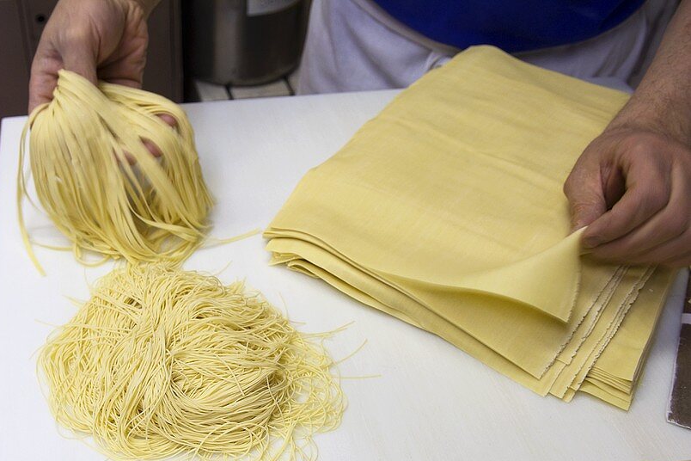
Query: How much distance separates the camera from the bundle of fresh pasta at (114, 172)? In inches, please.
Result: Estimated at 43.2 inches.
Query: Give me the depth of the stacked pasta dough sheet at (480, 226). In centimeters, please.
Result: The camera is 107.6 centimeters from the stacked pasta dough sheet at (480, 226).
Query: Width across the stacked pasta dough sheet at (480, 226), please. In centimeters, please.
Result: 30.0 centimeters or so.
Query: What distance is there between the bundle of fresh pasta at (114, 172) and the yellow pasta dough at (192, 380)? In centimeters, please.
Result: It's about 24.3 centimeters.
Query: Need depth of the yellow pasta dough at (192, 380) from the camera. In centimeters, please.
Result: I'd say 99.5 centimeters.
